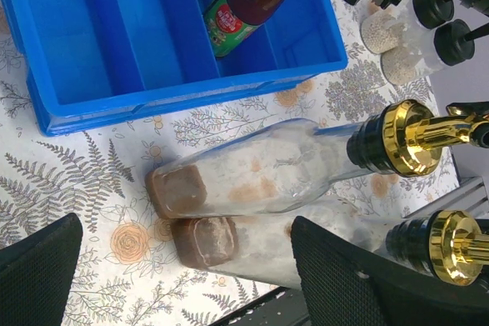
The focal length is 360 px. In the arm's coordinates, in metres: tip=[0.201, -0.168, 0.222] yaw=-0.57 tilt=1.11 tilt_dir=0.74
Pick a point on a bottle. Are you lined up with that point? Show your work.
Bottle: pixel (270, 171)
Going straight down, the gripper lands at: (83, 230)
Error right in the image ≈ 0.074 m
Error up in the image ≈ 0.033 m
Image right, in the arm's axes = (cos(yaw), sin(yaw)) = (cos(-0.57), sin(-0.57)) = (0.842, -0.540)
Image up, in the arm's axes = (-sin(yaw), cos(yaw)) = (0.540, 0.842)
Move = error right · image right + error up · image up = 0.074 · (0.842, -0.540) + 0.033 · (0.540, 0.842) = (0.080, -0.012) m
Goal = tip + move = (0.201, -0.168) + (0.080, -0.012) = (0.281, -0.180) m
Distance to move = √(0.080² + (-0.012)²) = 0.081 m
Lined up (within 0.02 m)? 0.081 ≥ 0.02, so no
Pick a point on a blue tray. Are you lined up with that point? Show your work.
Blue tray: pixel (108, 29)
Going straight down, the gripper lands at: (83, 230)
Error right in the image ≈ 0.007 m
Error up in the image ≈ 0.193 m
Image right, in the arm's axes = (cos(yaw), sin(yaw)) = (cos(-0.57), sin(-0.57)) = (0.842, -0.540)
Image up, in the arm's axes = (-sin(yaw), cos(yaw)) = (0.540, 0.842)
Move = error right · image right + error up · image up = 0.007 · (0.842, -0.540) + 0.193 · (0.540, 0.842) = (0.110, 0.159) m
Goal = tip + move = (0.201, -0.168) + (0.110, 0.159) = (0.311, -0.009) m
Distance to move = √(0.110² + 0.159²) = 0.193 m
Lined up (within 0.02 m)? 0.193 ≥ 0.02, so no
